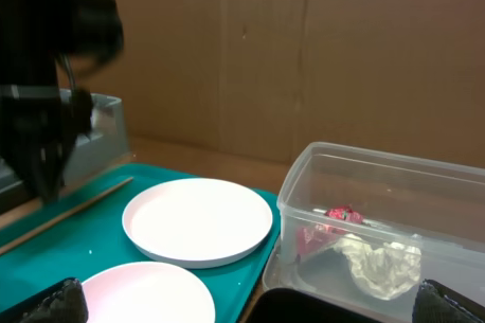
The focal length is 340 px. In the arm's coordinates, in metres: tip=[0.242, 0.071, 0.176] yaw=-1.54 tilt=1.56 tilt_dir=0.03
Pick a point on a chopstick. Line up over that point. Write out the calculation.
Chopstick: at (79, 208)
Where the gripper would land: below the picture
Error right in the picture ≈ -0.217 m
Error up in the picture ≈ 0.322 m
Picture right, in the arm's axes = (cos(yaw), sin(yaw)) = (cos(-1.54), sin(-1.54)) = (0.031, -1.000)
Picture up, in the arm's axes = (-sin(yaw), cos(yaw)) = (1.000, 0.031)
Move = error right · picture right + error up · picture up = -0.217 · (0.031, -1.000) + 0.322 · (1.000, 0.031) = (0.315, 0.227) m
Target = tip + move = (0.242, 0.071) + (0.315, 0.227) = (0.557, 0.298) m
Distance to move = √(0.315² + 0.227²) = 0.388 m
Lined up to begin with (within 0.02 m)? 0.388 ≥ 0.02, so no
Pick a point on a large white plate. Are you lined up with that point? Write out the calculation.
Large white plate: at (198, 219)
Where the gripper would land: below the picture
Error right in the picture ≈ -0.055 m
Error up in the picture ≈ 0.306 m
Picture right, in the arm's axes = (cos(yaw), sin(yaw)) = (cos(-1.54), sin(-1.54)) = (0.031, -1.000)
Picture up, in the arm's axes = (-sin(yaw), cos(yaw)) = (1.000, 0.031)
Move = error right · picture right + error up · picture up = -0.055 · (0.031, -1.000) + 0.306 · (1.000, 0.031) = (0.304, 0.064) m
Target = tip + move = (0.242, 0.071) + (0.304, 0.064) = (0.546, 0.135) m
Distance to move = √(0.304² + 0.064²) = 0.311 m
Lined up (within 0.02 m)? 0.311 ≥ 0.02, so no
